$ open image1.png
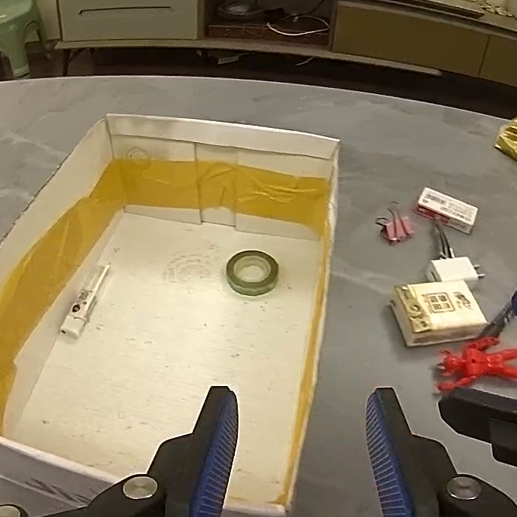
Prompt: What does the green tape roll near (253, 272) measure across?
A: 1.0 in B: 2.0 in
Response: B

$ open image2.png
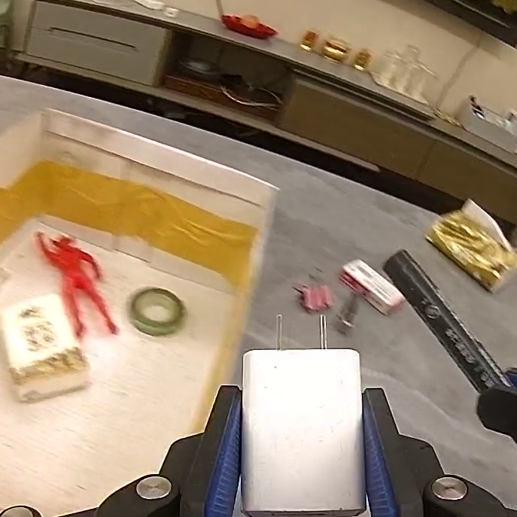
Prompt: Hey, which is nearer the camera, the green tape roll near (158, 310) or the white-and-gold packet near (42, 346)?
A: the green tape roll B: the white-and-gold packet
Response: B

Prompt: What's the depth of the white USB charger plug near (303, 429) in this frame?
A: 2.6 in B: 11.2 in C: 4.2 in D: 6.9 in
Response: C

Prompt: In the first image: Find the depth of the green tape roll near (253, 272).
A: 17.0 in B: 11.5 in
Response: A

